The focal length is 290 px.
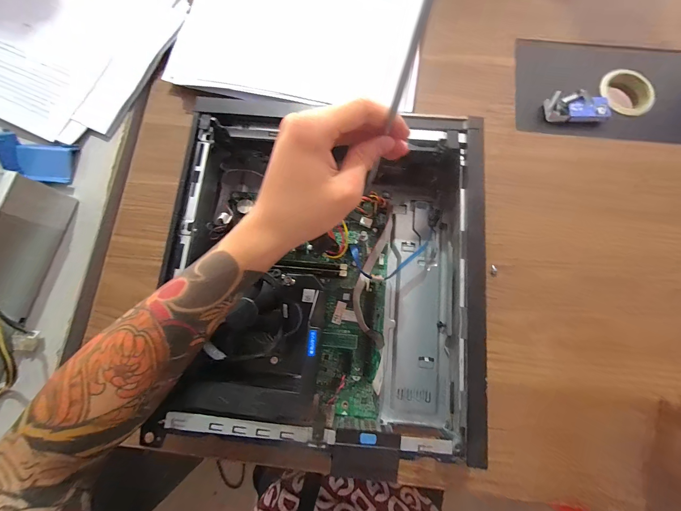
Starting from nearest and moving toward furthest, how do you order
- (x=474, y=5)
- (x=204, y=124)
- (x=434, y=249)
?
1. (x=204, y=124)
2. (x=434, y=249)
3. (x=474, y=5)

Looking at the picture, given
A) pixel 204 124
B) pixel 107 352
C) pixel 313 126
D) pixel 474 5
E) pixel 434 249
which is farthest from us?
pixel 474 5

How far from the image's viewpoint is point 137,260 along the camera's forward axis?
1.301 feet

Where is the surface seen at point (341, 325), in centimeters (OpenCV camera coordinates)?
(0.1, 8.0, 33.6)

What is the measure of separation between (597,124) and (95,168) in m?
0.690

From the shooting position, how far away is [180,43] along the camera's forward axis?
1.333 ft

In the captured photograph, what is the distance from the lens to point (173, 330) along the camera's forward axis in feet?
0.667

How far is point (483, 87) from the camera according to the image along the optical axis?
1.346ft

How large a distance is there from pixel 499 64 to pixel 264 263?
1.511ft

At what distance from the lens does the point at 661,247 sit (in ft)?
1.181

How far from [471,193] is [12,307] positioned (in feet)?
1.722

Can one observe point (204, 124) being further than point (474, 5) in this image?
No

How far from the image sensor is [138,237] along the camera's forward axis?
0.392 meters

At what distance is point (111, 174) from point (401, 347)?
17.16 inches

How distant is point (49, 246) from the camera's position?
1.203 ft

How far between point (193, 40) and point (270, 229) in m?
0.390

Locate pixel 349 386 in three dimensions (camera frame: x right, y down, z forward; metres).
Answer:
(0.010, 0.144, 0.323)

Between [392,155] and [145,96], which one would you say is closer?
[392,155]

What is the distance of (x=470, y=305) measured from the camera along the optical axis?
25.7 centimetres

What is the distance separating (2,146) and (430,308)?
1.877ft

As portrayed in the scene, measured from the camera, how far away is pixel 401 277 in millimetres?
350

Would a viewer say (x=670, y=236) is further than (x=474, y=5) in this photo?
No

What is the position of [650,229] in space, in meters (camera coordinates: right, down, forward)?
(0.383, -0.032, 0.364)
